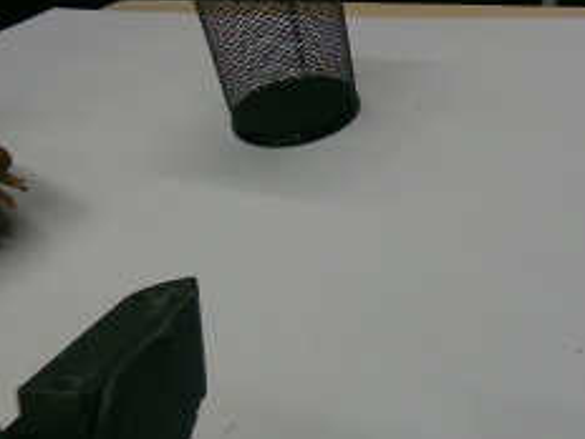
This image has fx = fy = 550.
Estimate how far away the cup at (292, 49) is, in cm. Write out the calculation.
Real size ≈ 7.5 cm
Endpoints: (215, 62), (347, 40)
Apparent size = √((347 - 215)² + (62 - 40)²) = 134 px
Depth = focal length · real size / apparent size = 550 · 7.5 / 134 = 30.8 cm
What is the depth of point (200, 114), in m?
0.371
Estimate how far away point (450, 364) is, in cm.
19.4
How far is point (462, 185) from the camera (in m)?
0.272
